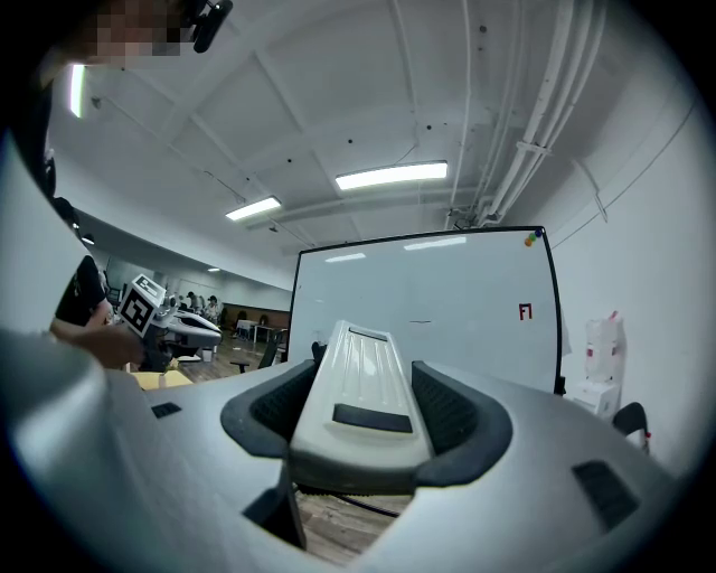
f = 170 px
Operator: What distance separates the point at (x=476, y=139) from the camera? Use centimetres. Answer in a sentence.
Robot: Measured from the camera, the point at (x=476, y=139) is 165 centimetres away.
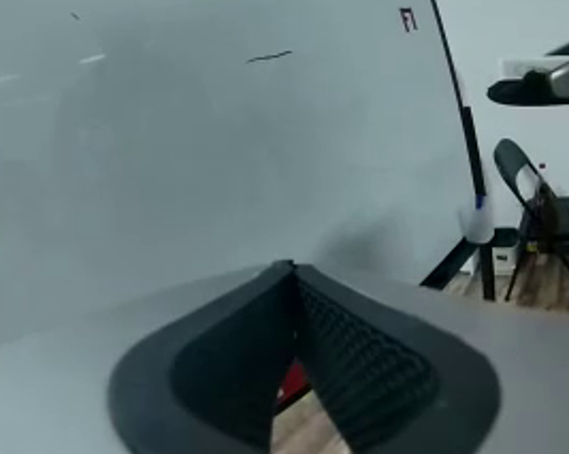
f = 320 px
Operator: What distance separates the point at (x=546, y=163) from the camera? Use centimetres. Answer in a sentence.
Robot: Measured from the camera, the point at (x=546, y=163) is 150 centimetres away.
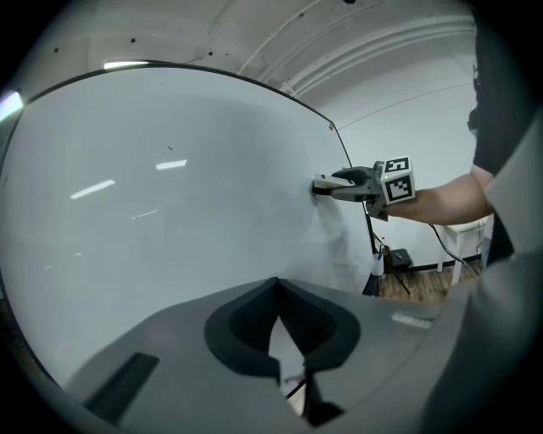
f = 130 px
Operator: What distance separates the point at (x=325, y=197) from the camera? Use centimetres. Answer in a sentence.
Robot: Measured from the camera, the point at (x=325, y=197) is 38 centimetres away.
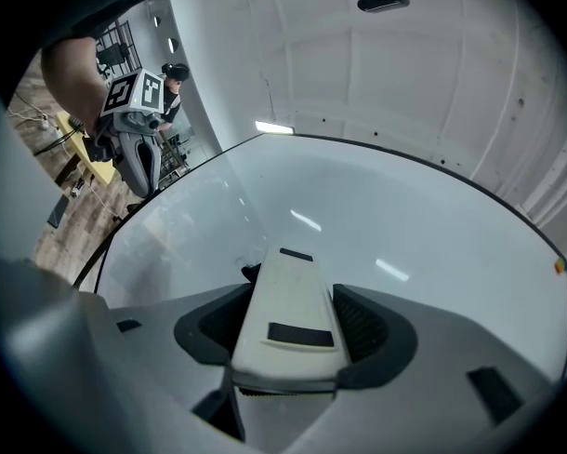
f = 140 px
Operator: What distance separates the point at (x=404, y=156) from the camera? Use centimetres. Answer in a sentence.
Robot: Measured from the camera, the point at (x=404, y=156) is 25 centimetres away.
